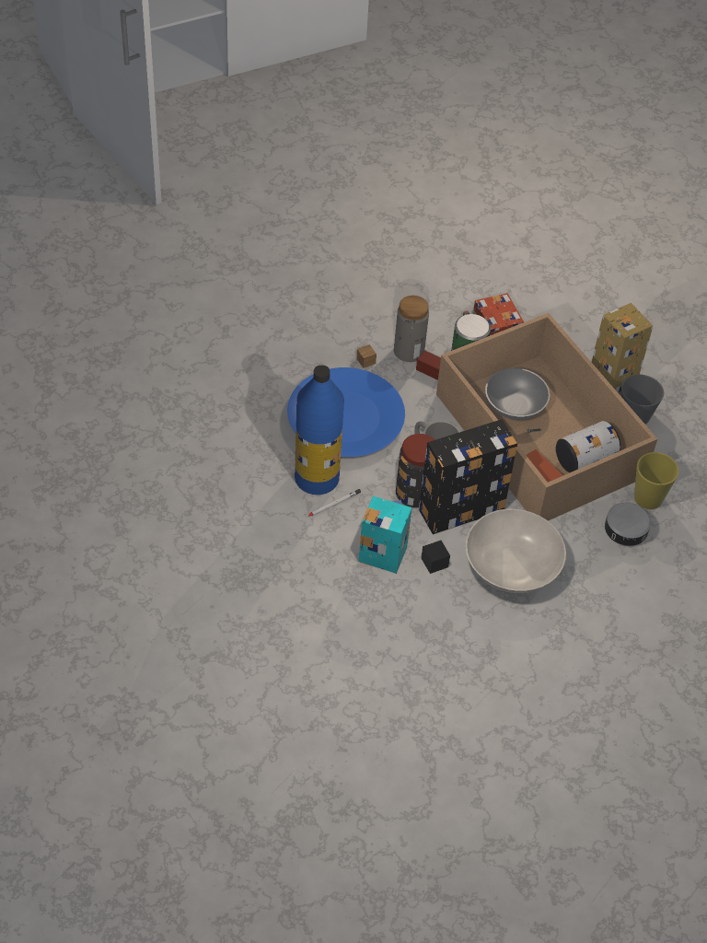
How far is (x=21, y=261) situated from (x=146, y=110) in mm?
430

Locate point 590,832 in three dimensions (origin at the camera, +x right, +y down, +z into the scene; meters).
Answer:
(0.399, 0.608, 2.621)

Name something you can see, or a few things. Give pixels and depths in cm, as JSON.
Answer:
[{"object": "cube", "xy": [366, 356], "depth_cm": 323.5}, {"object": "bowl", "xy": [515, 551], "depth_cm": 297.4}]

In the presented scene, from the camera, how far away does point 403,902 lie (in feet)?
8.299

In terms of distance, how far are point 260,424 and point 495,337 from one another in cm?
50.8

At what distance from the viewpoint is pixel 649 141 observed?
3.759 metres

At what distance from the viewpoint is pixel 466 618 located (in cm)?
287.8

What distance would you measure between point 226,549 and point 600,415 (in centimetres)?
81.5

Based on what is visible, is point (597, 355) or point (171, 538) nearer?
point (171, 538)

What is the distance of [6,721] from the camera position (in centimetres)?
270.1

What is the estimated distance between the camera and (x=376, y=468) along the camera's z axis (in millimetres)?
3090

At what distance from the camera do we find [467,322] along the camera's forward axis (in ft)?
10.493

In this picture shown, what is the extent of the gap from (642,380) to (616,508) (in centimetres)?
32.1

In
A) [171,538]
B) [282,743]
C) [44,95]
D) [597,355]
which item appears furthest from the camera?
[44,95]

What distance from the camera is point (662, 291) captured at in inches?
135.40

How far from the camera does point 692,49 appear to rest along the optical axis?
3.997 metres

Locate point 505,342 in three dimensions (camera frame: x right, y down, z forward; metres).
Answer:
(0.312, -0.265, 3.194)

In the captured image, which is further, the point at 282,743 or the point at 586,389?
the point at 586,389
